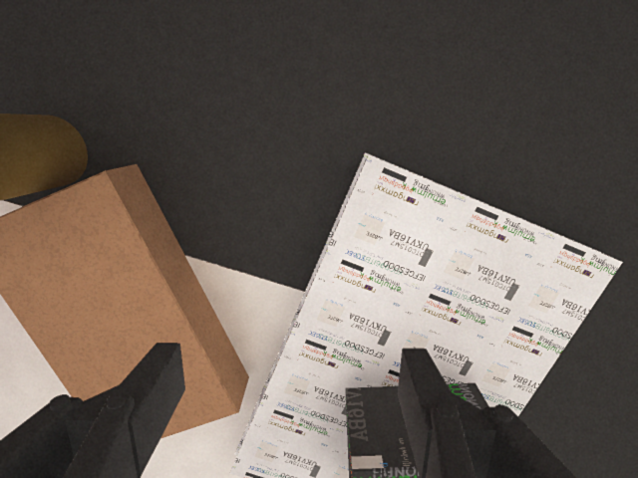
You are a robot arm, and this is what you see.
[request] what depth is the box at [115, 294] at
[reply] ~190 mm
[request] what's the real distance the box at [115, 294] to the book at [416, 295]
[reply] ~154 mm
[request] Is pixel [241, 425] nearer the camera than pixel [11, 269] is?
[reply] No
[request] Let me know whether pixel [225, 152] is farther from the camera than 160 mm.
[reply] Yes
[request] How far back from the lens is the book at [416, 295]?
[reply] ~207 mm
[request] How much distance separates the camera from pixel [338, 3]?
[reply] ~183 mm
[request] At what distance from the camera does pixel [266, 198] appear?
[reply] ~210 mm
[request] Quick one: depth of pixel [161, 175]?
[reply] ~207 mm
